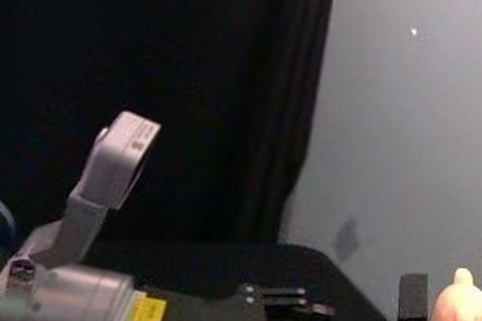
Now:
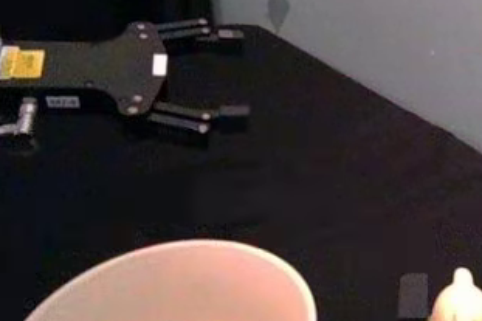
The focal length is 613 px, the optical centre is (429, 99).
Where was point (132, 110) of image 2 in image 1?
out of view
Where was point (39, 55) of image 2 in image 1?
[161, 304]
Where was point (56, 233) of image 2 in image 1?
out of view
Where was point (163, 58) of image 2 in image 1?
out of view
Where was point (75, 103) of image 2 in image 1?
out of view
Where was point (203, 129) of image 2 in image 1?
out of view
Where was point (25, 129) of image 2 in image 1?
out of view
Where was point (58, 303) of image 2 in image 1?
out of view
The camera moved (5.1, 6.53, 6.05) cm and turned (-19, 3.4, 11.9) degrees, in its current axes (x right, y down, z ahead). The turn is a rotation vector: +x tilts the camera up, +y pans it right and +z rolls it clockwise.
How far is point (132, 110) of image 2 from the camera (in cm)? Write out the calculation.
Same point in image 1: out of view, so can't triangulate
Estimated depth: about 36.6 cm
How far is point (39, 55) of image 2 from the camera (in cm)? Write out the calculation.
Same point in image 1: (161, 304)
Lens distortion: small
Corrected for the turn = (161, 304) rotated by (19, -3.4, -11.9) degrees = (162, 149)
Disparity in x = 162 - 39 = 123 px
Pixels from centre = 162 - 429 = -267 px
Depth = (focal length * move right - pixels from centre * move ahead) / disparity = (613 * 5.1 - (-267) * 6.05) / 123 = (3126.3 - (-1615.35)) / 123 = 4741.65 / 123 = 38.5 cm
